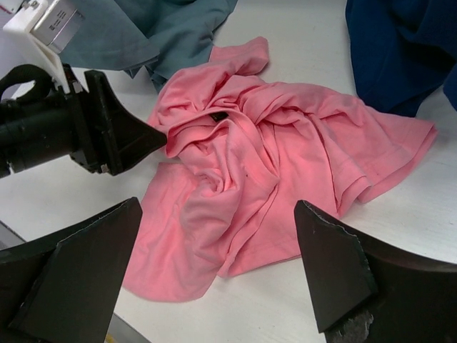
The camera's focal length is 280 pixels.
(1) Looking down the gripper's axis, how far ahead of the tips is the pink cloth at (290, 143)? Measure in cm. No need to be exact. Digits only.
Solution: 15
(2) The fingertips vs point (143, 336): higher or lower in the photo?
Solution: higher
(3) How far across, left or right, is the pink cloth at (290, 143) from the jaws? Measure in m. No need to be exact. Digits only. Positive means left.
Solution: -0.08
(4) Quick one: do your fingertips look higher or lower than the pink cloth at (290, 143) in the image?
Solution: lower
